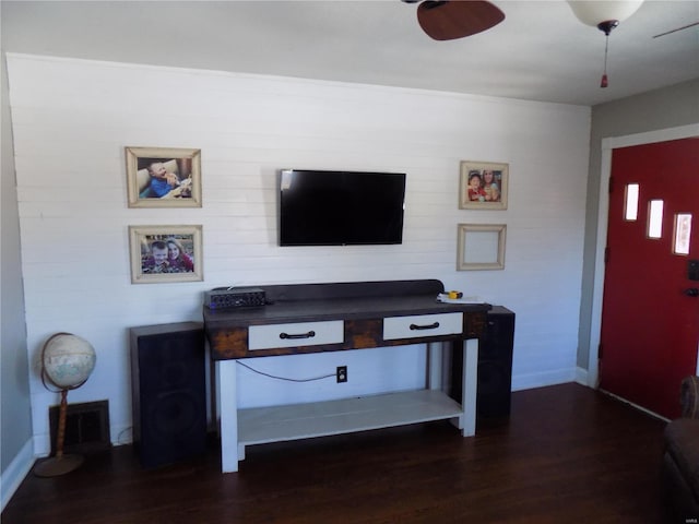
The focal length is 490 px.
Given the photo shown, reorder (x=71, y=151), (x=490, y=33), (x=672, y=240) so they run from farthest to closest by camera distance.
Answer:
(x=672, y=240) → (x=71, y=151) → (x=490, y=33)

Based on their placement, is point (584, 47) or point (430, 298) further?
point (430, 298)

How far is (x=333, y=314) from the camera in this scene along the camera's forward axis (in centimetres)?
288

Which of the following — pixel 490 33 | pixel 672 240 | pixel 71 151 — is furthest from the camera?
pixel 672 240

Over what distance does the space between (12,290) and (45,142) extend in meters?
0.87

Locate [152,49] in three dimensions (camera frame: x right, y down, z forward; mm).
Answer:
(-1091, -1176, 2711)

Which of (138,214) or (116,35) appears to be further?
(138,214)

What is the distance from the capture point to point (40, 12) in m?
2.21

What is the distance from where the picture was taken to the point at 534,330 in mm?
4102

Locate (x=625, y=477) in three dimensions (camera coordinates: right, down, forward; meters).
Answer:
(1.56, 1.22, 2.77)

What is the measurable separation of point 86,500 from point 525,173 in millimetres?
3668

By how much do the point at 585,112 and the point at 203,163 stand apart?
3.10m

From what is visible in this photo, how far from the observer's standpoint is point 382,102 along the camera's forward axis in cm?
348

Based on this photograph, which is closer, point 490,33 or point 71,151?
point 490,33

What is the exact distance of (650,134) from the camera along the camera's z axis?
356 centimetres

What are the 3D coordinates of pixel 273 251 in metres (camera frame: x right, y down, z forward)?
(-0.52, -0.07, 3.33)

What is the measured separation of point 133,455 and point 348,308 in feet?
5.20

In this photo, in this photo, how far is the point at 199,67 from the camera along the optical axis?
3023 mm

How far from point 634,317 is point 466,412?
159 centimetres

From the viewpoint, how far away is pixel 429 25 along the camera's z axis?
182cm

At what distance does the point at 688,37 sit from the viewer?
8.17ft

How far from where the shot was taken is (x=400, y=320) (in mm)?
3016

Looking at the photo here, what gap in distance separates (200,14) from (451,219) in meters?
2.25
